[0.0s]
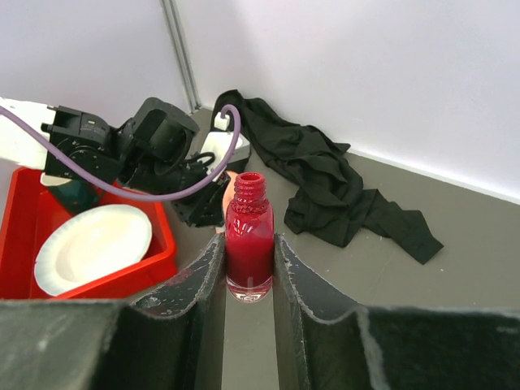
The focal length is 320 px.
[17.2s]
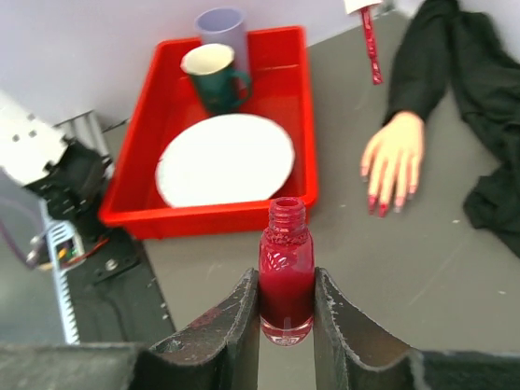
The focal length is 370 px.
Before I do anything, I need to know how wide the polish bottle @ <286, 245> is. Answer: I'd say 1.9 cm.
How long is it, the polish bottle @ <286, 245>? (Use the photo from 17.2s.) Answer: Maybe 5.5 cm.
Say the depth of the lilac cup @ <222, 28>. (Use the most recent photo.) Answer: Roughly 67.2 cm.
